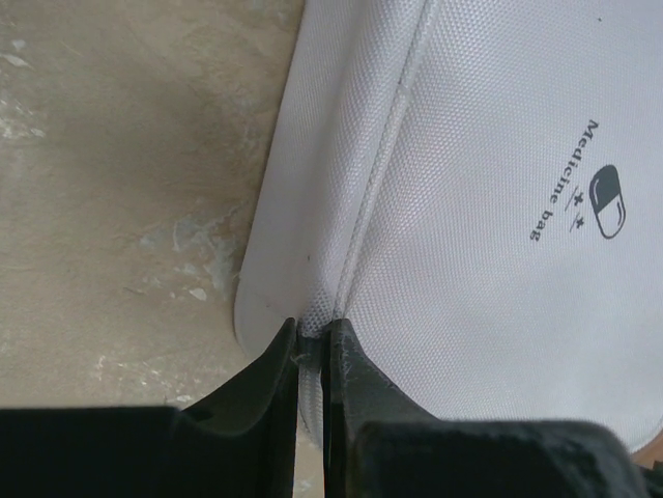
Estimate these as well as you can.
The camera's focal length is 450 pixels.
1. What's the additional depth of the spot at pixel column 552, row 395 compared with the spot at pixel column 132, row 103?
About 1.1 inches.
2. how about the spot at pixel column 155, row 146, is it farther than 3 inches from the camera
Yes
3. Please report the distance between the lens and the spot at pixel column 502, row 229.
Estimated at 6.8 inches.
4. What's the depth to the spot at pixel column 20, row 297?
6.9 inches from the camera.
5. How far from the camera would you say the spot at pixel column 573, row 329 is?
8.1 inches, roughly.
